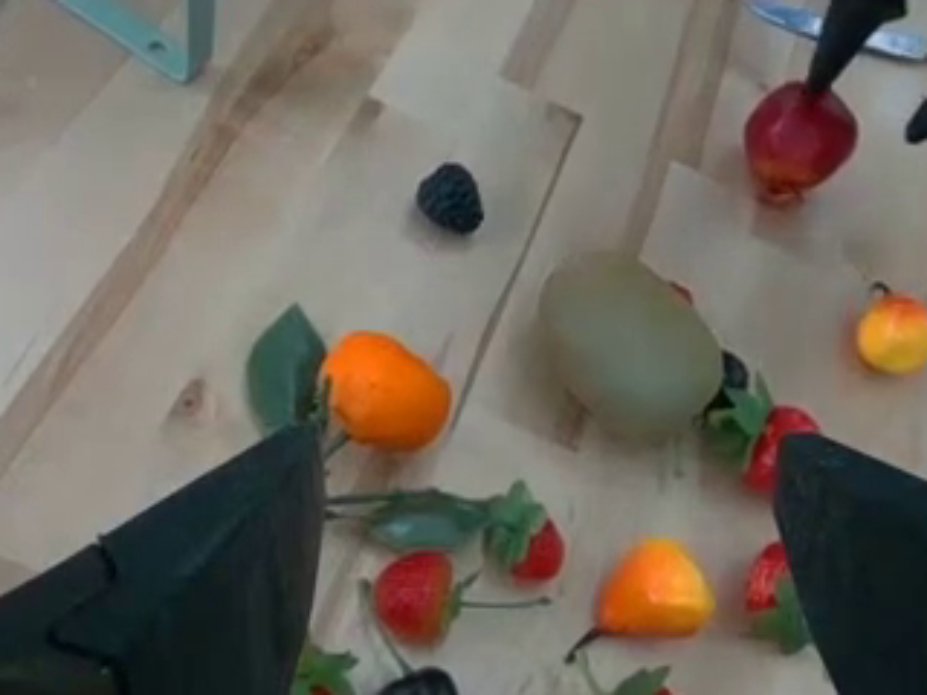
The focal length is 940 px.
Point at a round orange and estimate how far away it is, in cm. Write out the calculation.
Location: (392, 398)
Endpoints: (328, 354), (437, 436)
Size in pixels = √((437 − 328)² + (436 − 354)²) = 136 px
Actual size ≈ 4.2 cm
Distance = focal length × actual size / size in pixels = 940 × 4.2 / 136 = 29.0 cm
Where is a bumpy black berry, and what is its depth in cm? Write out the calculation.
Location: (450, 192)
Endpoints: (428, 176), (477, 225)
Size in pixels = √((477 − 428)² + (225 − 176)²) = 69 px
Actual size ≈ 2.6 cm
Distance = focal length × actual size / size in pixels = 940 × 2.6 / 69 = 35.4 cm
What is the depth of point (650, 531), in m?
0.33
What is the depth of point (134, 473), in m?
0.29
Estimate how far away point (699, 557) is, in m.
0.33
